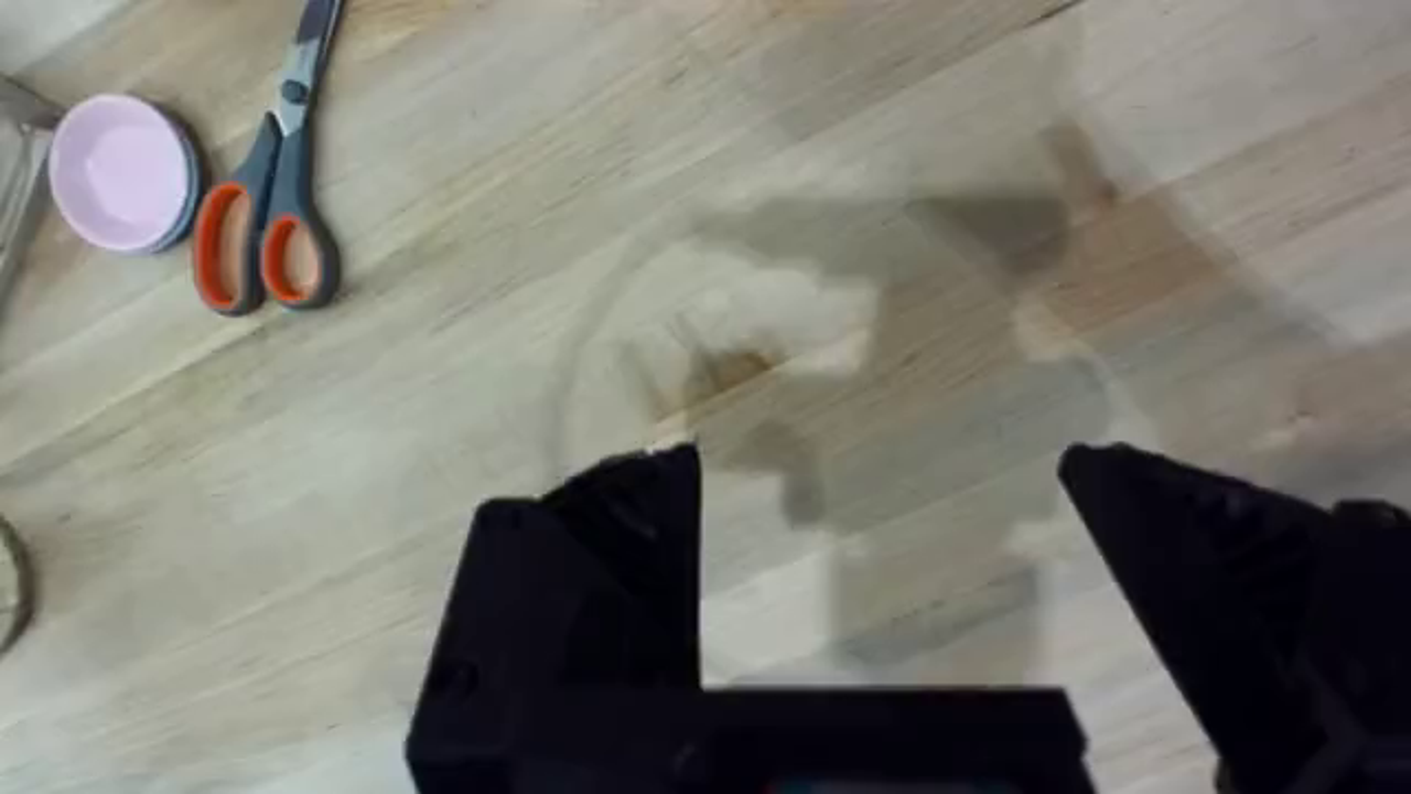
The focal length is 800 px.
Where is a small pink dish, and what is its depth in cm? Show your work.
Position in the image: (126, 170)
Edges: (48, 151), (198, 195)
Size in pixels = sqrt((198 - 48)**2 + (195 - 151)**2) = 156 px
Real size ~ 8.6 cm
Depth = focal length * real size / size in pixels = 800 * 8.6 / 156 = 44.1 cm
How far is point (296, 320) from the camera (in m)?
0.428
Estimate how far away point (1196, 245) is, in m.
0.359
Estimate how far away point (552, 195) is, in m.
0.400
